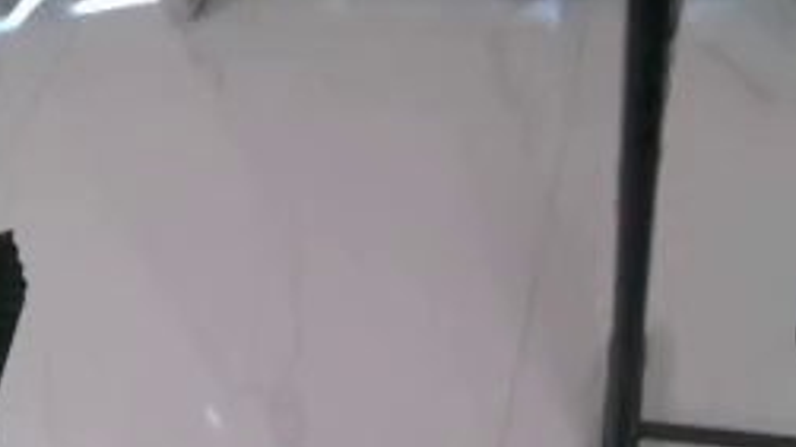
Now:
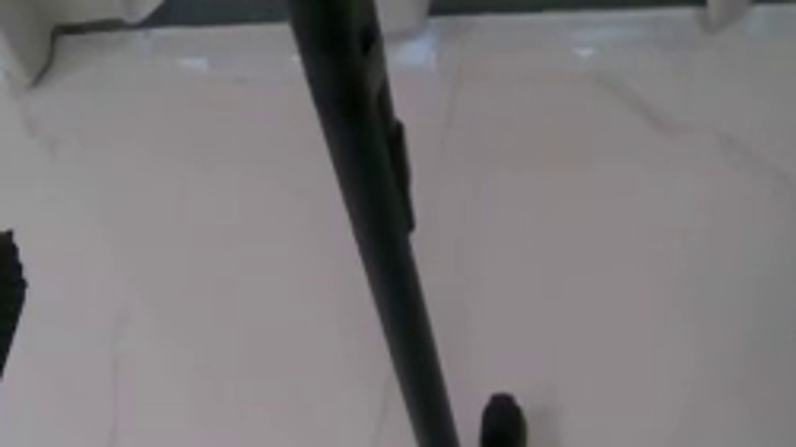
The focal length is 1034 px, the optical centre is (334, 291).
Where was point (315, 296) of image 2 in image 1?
[464, 224]
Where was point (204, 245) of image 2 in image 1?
[364, 174]
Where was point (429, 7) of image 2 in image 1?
out of view
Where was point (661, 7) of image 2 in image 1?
out of view
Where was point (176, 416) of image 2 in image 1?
[350, 319]
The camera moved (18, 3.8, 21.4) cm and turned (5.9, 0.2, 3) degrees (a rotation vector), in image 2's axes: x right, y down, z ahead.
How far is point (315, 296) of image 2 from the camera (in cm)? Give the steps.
In image 1: (464, 224)
Lens distortion: small
With the camera's turn undone = (464, 224) rotated by (-5.9, -0.2, -3) degrees = (459, 324)
Parallax in x = 459 - 315 = 144 px
Pixels from centre = 459 - 334 = 125 px
Depth = (focal length · move right - pixels from centre · move ahead) / parallax = (1034 · 18 - 125 · 21.4) / 144 = (18612 - 2675) / 144 = 15937 / 144 = 110.7 cm
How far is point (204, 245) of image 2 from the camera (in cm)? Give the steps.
In image 1: (364, 174)
Lens distortion: small
With the camera's turn undone = (364, 174) rotated by (-5.9, -0.2, -3) degrees = (357, 280)
Parallax in x = 357 - 204 = 153 px
Pixels from centre = 357 - 334 = 23 px
Depth = (focal length · move right - pixels from centre · move ahead) / parallax = (1034 · 18 - 23 · 21.4) / 153 = (18612 - 492.2) / 153 = 18119.8 / 153 = 118.4 cm
